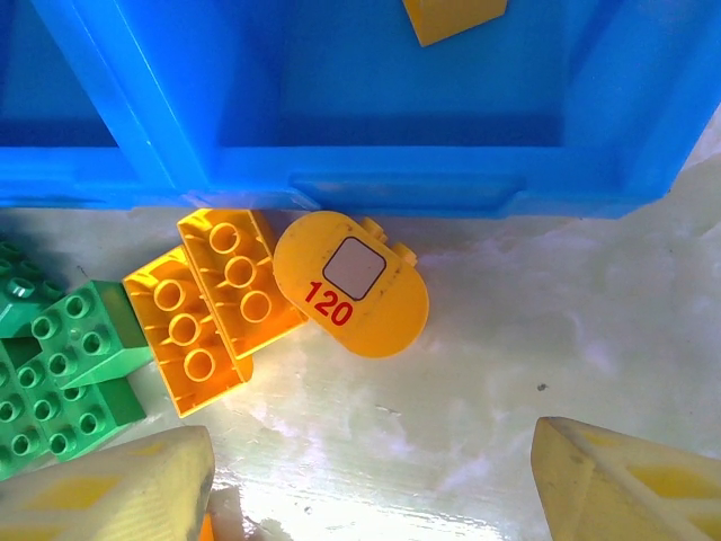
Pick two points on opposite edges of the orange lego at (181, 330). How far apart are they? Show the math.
Actual span ≈ 6.4 cm
Endpoints: (144, 266), (220, 396)
Apparent span = √((220 − 144)² + (396 − 266)²) = 151 px
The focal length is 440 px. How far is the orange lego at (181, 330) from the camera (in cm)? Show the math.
Depth = focal length × actual span ÷ apparent span = 440 × 6.4 ÷ 151 = 18.6 cm
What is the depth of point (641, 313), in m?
0.17
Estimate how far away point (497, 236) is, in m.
0.19
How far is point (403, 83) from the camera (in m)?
0.20
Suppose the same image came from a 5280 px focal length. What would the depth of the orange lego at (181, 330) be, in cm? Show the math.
Depth = focal length × actual span ÷ apparent span = 5280 × 6.4 ÷ 151 = 223.8 cm
